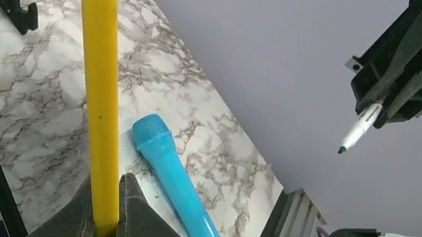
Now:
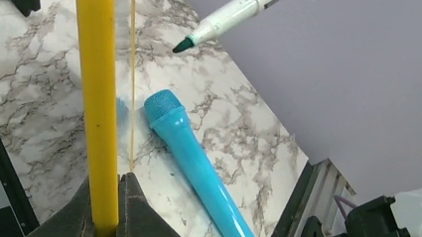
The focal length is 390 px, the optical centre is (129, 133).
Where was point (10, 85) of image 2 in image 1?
[5, 101]
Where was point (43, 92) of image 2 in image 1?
[36, 110]
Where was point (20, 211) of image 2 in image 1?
[12, 226]
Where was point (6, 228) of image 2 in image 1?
out of view
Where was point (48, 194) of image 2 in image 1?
[37, 211]
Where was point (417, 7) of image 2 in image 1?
hidden
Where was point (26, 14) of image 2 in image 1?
[23, 32]
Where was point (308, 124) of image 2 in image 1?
[284, 154]
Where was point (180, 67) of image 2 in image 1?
[166, 93]
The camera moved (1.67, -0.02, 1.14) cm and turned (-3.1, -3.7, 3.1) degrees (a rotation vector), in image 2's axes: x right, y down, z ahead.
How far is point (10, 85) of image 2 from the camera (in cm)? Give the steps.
In image 1: (5, 101)
Lens distortion: small
With the camera's turn undone = (5, 101) rotated by (3.1, 3.7, -3.1) degrees = (30, 86)
Shift in x = 30 - 10 = 20 px
Pixels from centre = 30 - 129 = -99 px
Depth = (focal length × move right - pixels from centre × move ahead) / shift = (390 × 1.67 - (-99) × 1.14) / 20 = (651.3 - (-112.86)) / 20 = 764.16 / 20 = 38.2 cm
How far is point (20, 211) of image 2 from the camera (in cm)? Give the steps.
In image 1: (12, 226)
Lens distortion: small
With the camera's turn undone = (12, 226) rotated by (3.1, 3.7, -3.1) degrees = (45, 208)
Shift in x = 45 - 20 = 25 px
Pixels from centre = 45 - 129 = -84 px
Depth = (focal length × move right - pixels from centre × move ahead) / shift = (390 × 1.67 - (-84) × 1.14) / 25 = (651.3 - (-95.76)) / 25 = 747.06 / 25 = 29.9 cm
